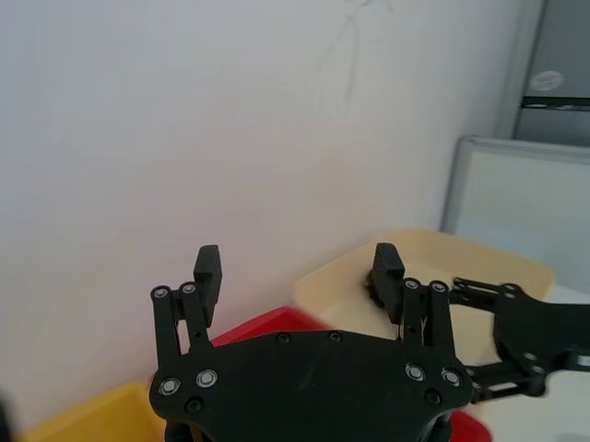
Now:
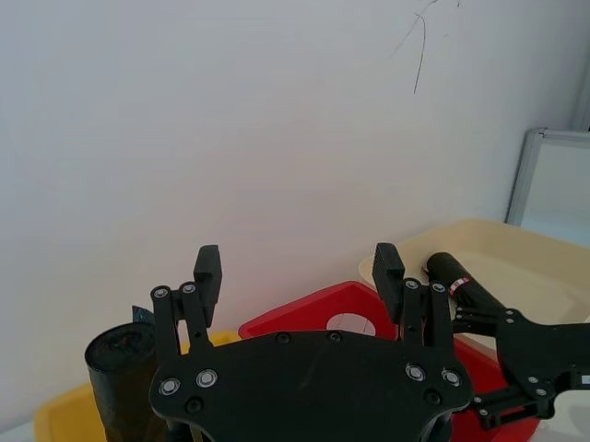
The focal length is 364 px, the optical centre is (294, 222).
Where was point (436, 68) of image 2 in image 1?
[369, 74]
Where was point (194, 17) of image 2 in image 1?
out of view
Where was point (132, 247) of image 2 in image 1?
out of view
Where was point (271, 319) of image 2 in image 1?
hidden
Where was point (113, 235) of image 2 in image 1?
out of view
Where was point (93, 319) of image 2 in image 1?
out of view
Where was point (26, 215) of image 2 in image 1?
out of view
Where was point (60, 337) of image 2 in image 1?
out of view
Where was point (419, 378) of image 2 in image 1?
on the gripper
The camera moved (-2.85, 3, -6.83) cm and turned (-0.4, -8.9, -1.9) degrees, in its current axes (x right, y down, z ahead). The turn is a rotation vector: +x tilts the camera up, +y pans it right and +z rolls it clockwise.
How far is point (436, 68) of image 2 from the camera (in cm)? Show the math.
Same point in image 1: (369, 74)
Lens distortion: small
Without the rotation = (369, 74) rotated by (0.4, 8.9, 1.9) degrees = (436, 68)
Parallax in x = 436 − 436 = 0 px, too small to triangulate
Depth by eye ≈ 58.4 cm
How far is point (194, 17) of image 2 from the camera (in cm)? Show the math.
Same point in image 1: out of view, so can't triangulate
Depth by eye ≈ 33.9 cm
